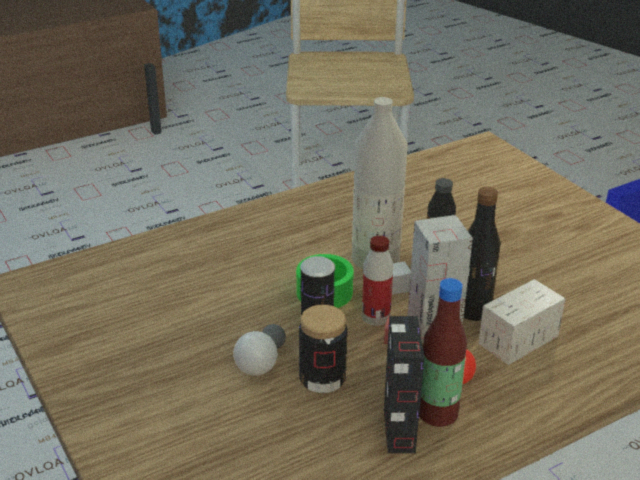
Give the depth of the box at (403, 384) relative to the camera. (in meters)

1.22

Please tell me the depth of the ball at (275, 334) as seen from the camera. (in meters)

1.45

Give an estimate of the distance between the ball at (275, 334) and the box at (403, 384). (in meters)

0.30

